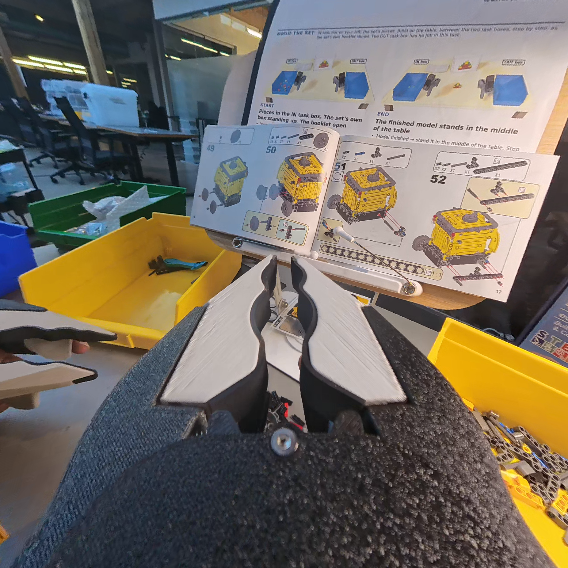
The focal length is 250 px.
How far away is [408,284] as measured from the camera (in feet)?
0.759

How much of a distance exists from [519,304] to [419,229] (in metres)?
0.259

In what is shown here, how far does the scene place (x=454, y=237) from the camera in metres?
0.225

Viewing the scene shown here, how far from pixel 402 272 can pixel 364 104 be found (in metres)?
0.174

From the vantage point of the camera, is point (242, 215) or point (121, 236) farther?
point (121, 236)

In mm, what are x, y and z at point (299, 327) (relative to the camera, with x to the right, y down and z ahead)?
(25, 70, 396)

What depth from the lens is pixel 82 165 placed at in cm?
374.2

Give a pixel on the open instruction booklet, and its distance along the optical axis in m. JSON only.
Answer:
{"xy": [359, 205], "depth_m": 0.253}

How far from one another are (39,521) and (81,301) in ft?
0.912

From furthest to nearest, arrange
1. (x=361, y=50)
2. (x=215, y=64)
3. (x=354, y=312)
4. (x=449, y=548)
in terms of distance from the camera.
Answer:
(x=215, y=64) > (x=361, y=50) > (x=354, y=312) > (x=449, y=548)

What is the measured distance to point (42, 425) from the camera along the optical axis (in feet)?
0.879

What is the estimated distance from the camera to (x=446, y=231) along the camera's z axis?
22.7 centimetres

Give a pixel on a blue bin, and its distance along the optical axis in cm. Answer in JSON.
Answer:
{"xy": [9, 252], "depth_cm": 42.1}

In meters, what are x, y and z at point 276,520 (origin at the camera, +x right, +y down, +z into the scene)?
(-0.001, 0.040, 0.042)

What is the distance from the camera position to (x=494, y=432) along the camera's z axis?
0.276 m

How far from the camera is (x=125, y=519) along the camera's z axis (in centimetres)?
4.2

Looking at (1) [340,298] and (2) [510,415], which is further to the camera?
(2) [510,415]

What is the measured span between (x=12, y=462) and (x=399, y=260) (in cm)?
41.8

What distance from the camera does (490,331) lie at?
0.395 metres

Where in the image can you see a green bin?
(171, 195)
